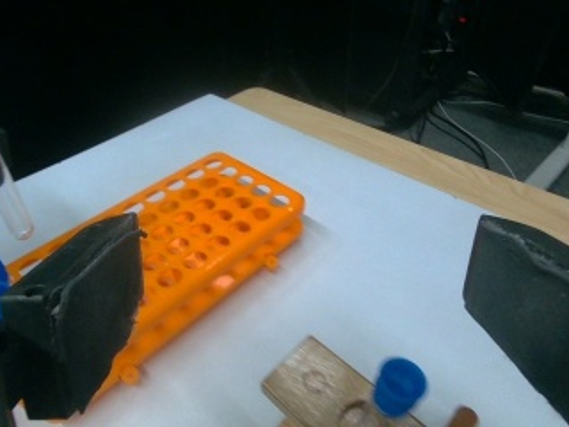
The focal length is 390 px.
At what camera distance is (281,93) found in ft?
5.346

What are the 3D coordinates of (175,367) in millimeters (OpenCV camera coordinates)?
(-78, 110, 271)

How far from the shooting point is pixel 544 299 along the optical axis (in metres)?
0.071

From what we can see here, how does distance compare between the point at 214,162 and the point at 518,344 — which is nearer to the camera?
the point at 518,344

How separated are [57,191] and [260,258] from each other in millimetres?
274

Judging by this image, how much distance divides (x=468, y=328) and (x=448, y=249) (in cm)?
7.8

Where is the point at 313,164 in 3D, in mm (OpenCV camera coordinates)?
(33, -57, 452)

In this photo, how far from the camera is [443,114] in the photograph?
181.0 centimetres

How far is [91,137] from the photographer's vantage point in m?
1.101

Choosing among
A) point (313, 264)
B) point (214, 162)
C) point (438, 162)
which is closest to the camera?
point (313, 264)

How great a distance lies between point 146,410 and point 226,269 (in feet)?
0.350

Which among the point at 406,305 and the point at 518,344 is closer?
the point at 518,344

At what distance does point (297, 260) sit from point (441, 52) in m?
1.651

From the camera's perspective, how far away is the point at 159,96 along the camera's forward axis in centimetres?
128.5

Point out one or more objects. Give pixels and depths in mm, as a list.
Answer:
- blue-capped tube (397, 383): 135 mm
- wooden rack (313, 381): 176 mm

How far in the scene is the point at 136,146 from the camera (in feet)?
1.634

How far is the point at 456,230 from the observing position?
363 millimetres

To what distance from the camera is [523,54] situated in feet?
4.838
